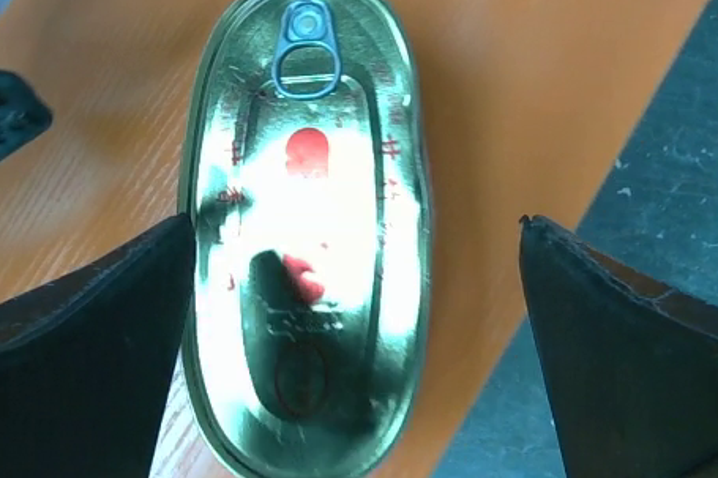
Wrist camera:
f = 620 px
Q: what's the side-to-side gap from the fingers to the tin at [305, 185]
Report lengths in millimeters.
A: 15 mm to the left
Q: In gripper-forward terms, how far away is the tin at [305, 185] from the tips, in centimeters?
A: 2.6 cm
